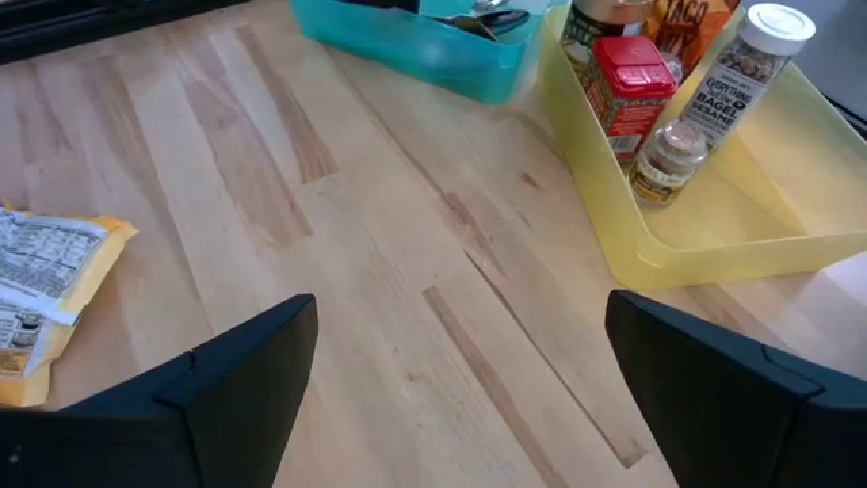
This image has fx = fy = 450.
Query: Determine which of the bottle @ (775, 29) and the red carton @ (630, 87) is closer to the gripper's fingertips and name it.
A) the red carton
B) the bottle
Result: A
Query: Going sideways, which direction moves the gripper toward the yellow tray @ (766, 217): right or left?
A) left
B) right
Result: B
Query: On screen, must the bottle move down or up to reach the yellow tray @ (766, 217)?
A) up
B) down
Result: B
